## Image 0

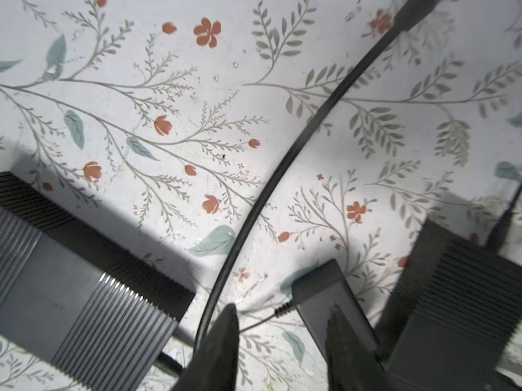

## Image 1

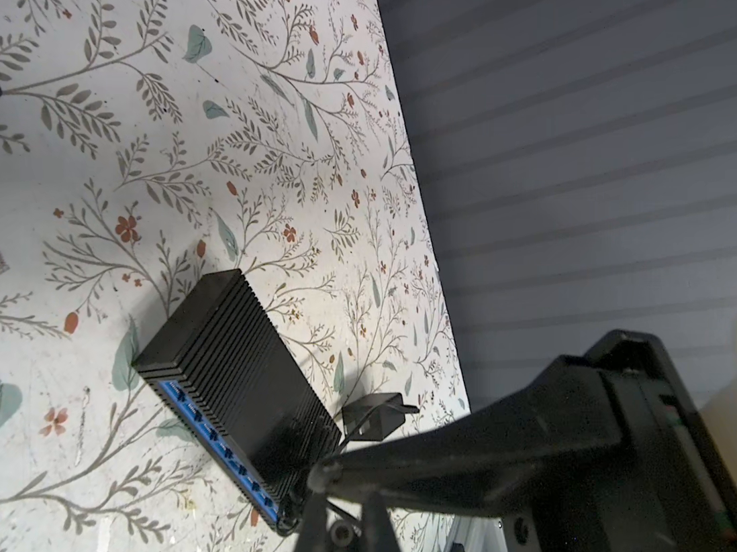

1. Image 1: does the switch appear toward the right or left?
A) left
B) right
A
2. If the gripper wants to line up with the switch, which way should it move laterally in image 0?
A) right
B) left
B
